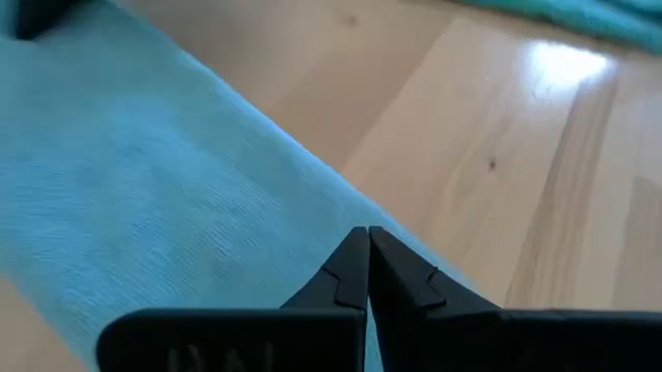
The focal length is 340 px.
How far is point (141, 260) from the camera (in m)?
0.127
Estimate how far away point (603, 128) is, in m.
0.211
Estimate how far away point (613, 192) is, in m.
0.188
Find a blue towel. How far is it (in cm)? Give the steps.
Position in the image: (173, 210)
Edges: (66, 342), (255, 109)
Span in the image = sqrt((255 - 66)^2 + (342 - 109)^2) = 300 px
Real span: about 11.9 cm
Depth = focal length * real span / span in the image = 340 * 11.9 / 300 = 13.5 cm
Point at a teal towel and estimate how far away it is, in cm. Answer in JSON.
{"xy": [624, 21], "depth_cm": 25.2}
